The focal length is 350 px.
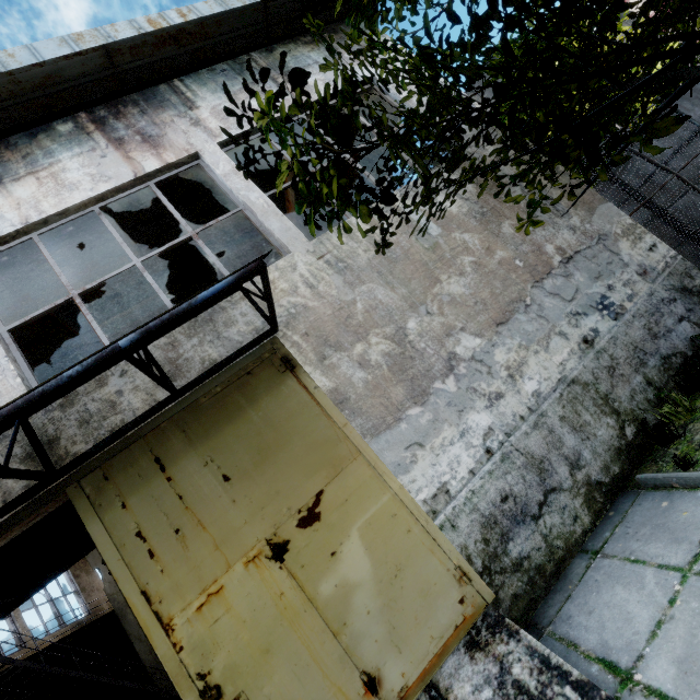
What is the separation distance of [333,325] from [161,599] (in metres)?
3.59

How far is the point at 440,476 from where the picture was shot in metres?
4.26

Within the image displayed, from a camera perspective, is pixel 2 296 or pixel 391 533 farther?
pixel 2 296

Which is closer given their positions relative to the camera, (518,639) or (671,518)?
(518,639)

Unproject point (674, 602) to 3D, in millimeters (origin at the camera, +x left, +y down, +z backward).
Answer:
(-2579, 2005, -2783)

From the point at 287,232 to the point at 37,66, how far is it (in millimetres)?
4618

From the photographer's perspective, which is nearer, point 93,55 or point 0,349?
point 0,349

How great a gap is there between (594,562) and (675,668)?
1416 millimetres

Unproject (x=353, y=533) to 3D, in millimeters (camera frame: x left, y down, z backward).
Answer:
(-43, 2044, -3904)

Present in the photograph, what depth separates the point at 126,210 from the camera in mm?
8078

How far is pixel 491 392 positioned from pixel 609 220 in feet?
14.1

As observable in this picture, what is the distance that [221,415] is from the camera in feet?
14.0

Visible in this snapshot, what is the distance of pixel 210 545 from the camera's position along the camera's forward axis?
3.72m

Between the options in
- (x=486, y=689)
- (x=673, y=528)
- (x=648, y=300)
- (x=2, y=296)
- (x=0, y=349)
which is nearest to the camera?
(x=486, y=689)

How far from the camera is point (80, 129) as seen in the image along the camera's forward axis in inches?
232

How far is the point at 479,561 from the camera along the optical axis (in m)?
3.94

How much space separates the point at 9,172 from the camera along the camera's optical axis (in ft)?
17.7

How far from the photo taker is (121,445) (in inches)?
158

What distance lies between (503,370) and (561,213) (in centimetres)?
343

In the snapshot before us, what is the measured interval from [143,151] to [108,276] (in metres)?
2.39

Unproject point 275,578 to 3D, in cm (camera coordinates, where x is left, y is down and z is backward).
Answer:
(79, 239, -367)

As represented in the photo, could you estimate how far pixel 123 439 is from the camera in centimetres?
405

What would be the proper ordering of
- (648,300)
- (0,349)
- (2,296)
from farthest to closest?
(2,296), (648,300), (0,349)
